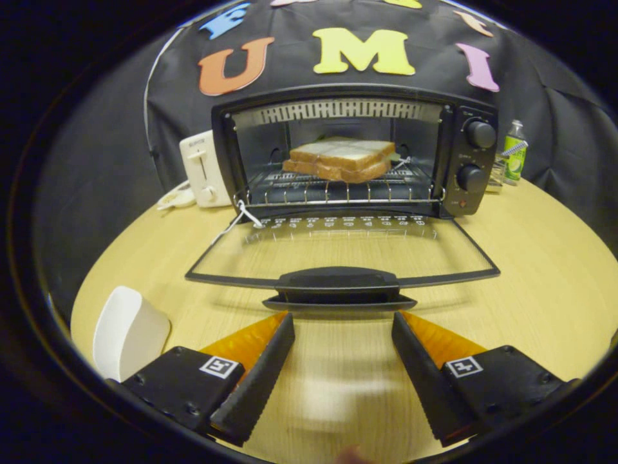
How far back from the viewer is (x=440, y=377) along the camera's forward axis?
0.053m

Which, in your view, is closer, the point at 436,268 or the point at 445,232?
the point at 436,268

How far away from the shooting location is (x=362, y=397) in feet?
0.299

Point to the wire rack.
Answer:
(340,190)

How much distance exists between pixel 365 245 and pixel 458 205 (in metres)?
0.135

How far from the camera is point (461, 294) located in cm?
14.5

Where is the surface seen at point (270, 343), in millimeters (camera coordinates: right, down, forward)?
(-25, 72, 103)

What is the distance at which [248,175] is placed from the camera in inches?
10.03

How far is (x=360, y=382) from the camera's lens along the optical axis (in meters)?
0.102

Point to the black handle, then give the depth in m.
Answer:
[338, 287], 0.132 m

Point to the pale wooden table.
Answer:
(540, 276)

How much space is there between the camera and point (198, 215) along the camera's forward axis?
0.351 m

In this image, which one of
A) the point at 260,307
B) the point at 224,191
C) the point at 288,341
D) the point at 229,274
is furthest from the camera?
the point at 224,191

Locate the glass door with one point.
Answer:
[340, 249]

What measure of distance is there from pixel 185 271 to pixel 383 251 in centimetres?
23.7

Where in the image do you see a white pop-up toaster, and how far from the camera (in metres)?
(204, 168), 0.300 metres

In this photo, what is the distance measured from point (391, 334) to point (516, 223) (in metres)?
0.293

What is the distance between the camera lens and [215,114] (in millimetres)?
180

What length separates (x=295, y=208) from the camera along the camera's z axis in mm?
263

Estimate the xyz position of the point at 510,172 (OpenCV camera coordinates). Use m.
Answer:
(0.473, -0.180, 0.314)

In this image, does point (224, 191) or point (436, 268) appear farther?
point (224, 191)

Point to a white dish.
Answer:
(127, 332)

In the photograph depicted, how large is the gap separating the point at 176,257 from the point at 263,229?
0.450ft
